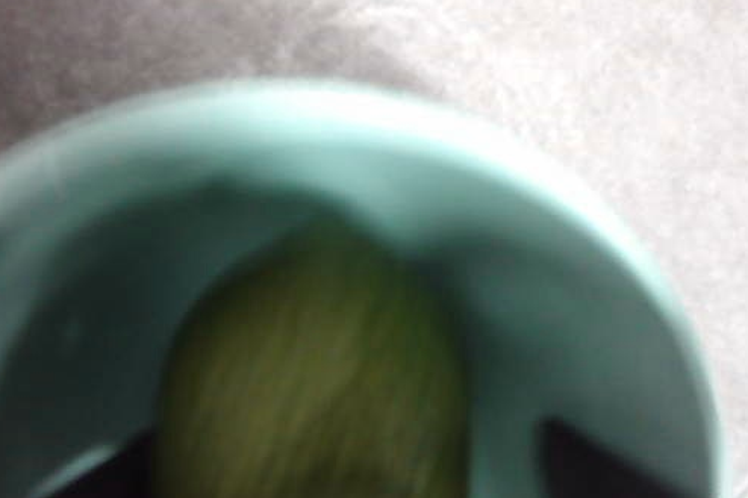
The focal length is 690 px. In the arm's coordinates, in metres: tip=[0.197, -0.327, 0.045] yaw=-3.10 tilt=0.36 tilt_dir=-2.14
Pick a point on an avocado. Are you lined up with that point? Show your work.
Avocado: pixel (317, 442)
Spot straight below the gripper: (362, 441)
Error right in the picture ≈ -0.013 m
Error up in the picture ≈ 0.010 m
Picture right, in the arm's axes = (cos(yaw), sin(yaw)) = (cos(-3.10), sin(-3.10)) = (-0.999, -0.042)
Picture up, in the arm's axes = (-sin(yaw), cos(yaw)) = (0.042, -0.999)
Move = error right · picture right + error up · picture up = -0.013 · (-0.999, -0.042) + 0.010 · (0.042, -0.999) = (0.013, -0.009) m
Target = tip + move = (0.197, -0.327) + (0.013, -0.009) = (0.210, -0.336) m
Length of the move = √(0.013² + (-0.009)²) = 0.016 m
Lined up (within 0.02 m)? 0.016 < 0.02, so yes
